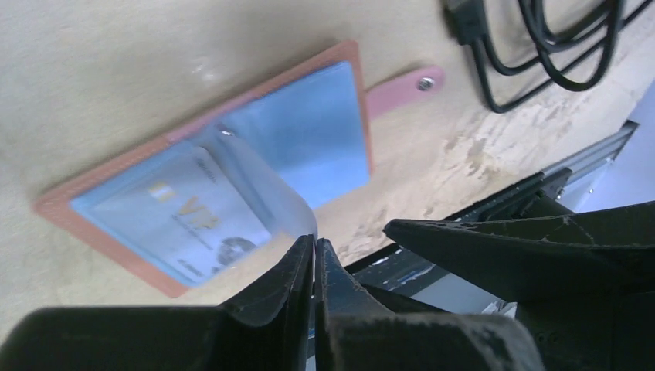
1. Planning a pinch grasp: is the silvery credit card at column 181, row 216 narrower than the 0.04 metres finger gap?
no
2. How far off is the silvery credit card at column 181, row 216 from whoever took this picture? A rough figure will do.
17 centimetres.
